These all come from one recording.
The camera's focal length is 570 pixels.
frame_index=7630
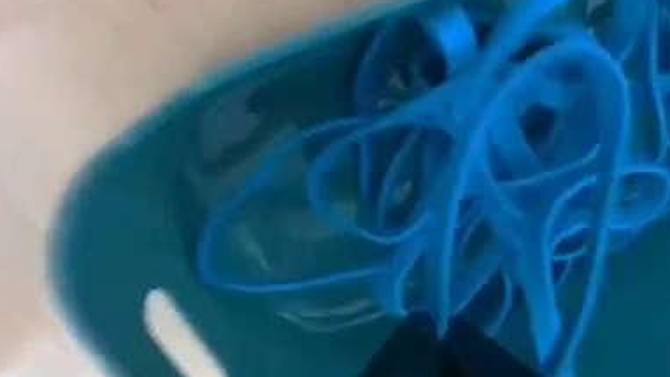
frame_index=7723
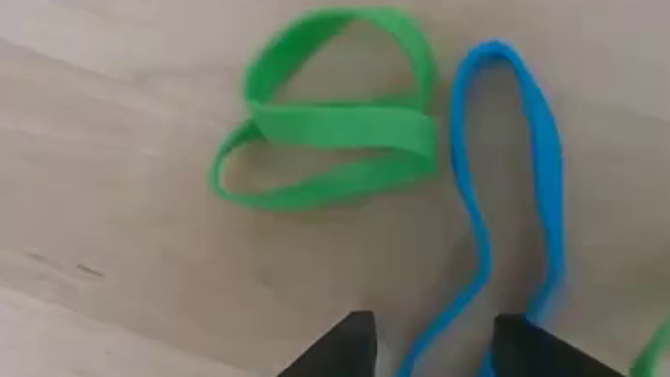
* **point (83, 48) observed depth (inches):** 4.1
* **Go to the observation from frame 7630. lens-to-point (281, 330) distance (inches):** 6.1
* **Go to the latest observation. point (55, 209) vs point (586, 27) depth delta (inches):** 0.8
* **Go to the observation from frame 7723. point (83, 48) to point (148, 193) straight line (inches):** 1.1
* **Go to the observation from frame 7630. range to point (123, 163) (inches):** 3.8
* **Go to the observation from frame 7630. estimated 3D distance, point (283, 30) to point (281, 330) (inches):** 3.0
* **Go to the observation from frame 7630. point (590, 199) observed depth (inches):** 5.1
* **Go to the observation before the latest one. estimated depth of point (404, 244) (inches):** 5.3
